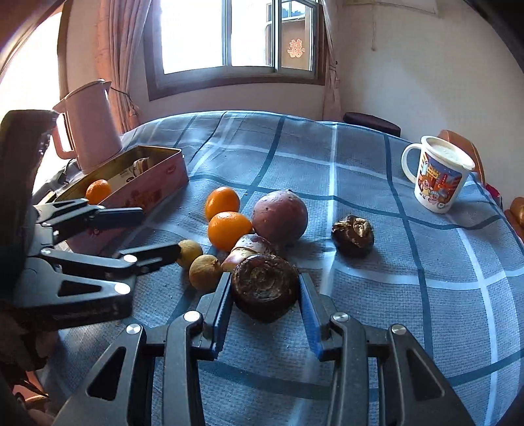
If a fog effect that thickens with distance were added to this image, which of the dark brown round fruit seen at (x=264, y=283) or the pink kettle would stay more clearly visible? the dark brown round fruit
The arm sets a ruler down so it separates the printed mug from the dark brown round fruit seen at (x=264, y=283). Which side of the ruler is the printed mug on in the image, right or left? right
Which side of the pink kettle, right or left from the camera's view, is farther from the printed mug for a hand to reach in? left
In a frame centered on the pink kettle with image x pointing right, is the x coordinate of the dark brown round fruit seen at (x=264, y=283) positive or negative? positive
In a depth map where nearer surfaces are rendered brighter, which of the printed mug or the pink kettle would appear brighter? the printed mug
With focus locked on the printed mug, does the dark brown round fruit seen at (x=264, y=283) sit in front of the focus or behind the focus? in front of the focus
